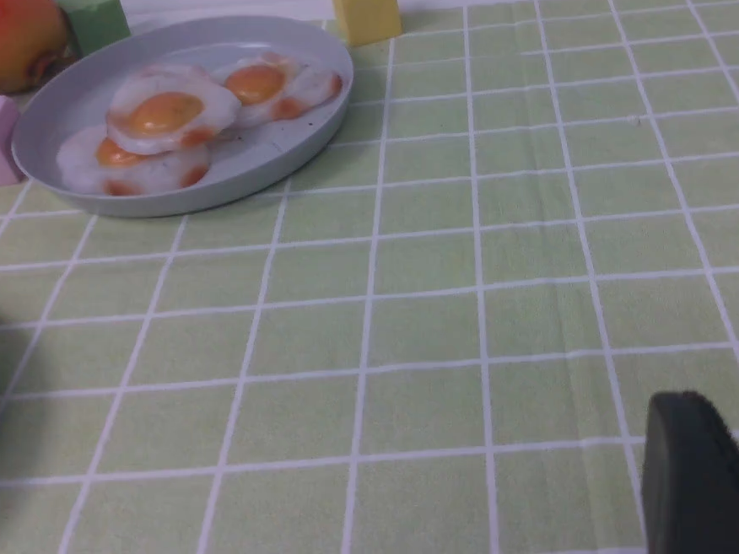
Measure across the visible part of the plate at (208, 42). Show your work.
Physical span ≈ 18.4 cm
Edge pixels: (20, 168), (352, 66)
Span in the image = √((352 - 20)² + (168 - 66)²) = 347 px
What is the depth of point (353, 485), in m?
0.26
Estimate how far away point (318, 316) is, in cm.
32.2
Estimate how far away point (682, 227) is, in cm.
34.1
